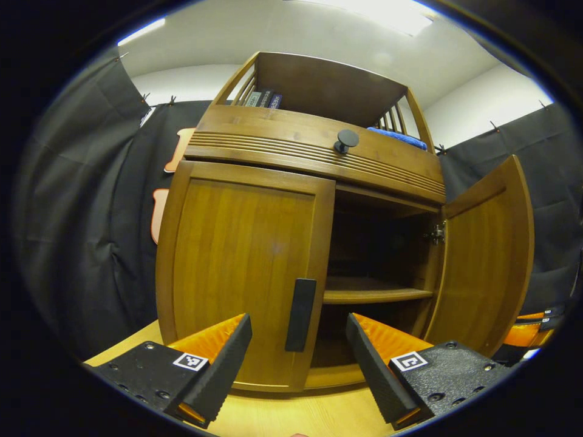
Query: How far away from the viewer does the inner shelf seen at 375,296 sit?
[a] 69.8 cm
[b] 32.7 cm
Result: [b]
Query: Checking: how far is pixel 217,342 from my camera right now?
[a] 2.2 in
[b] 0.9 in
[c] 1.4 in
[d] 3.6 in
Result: [d]
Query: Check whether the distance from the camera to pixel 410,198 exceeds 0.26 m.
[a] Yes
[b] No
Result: [a]
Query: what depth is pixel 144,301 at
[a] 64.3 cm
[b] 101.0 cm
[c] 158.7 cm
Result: [a]
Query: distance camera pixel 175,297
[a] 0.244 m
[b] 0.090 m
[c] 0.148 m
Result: [a]
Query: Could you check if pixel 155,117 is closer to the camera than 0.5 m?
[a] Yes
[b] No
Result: [b]
